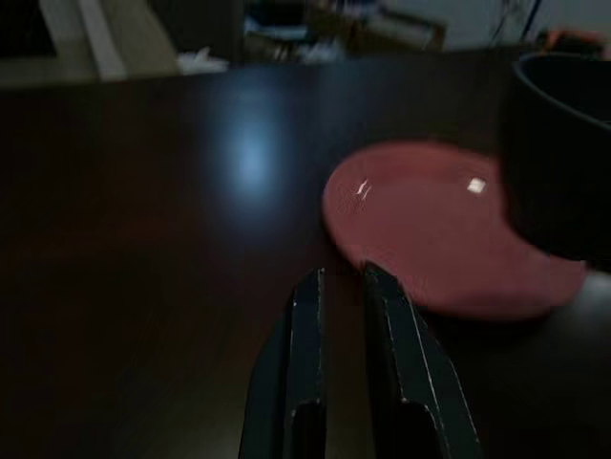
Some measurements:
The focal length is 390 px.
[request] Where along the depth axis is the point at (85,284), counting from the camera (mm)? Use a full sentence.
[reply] Relative to the camera, the point at (85,284) sits at a depth of 249 mm.
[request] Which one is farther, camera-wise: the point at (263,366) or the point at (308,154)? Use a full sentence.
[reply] From the camera's viewpoint, the farther of the point at (263,366) and the point at (308,154) is the point at (308,154).
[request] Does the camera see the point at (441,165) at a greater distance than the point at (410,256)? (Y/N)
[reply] Y
